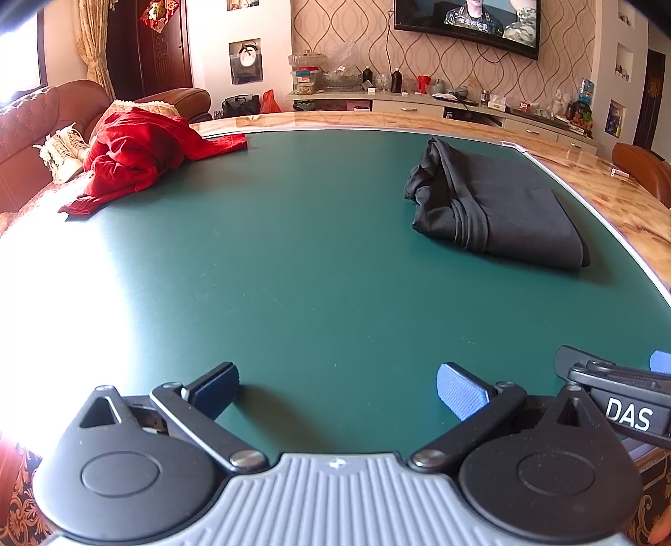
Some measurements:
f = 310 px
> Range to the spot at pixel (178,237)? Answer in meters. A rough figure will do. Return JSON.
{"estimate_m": 0.25}
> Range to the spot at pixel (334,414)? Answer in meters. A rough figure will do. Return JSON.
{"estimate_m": 0.14}
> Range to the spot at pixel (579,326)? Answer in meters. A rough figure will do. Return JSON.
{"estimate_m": 0.18}
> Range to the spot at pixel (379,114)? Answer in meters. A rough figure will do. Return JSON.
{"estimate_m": 0.69}
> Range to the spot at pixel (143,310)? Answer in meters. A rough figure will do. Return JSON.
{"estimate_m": 0.19}
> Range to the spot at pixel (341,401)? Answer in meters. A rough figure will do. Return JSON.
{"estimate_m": 0.14}
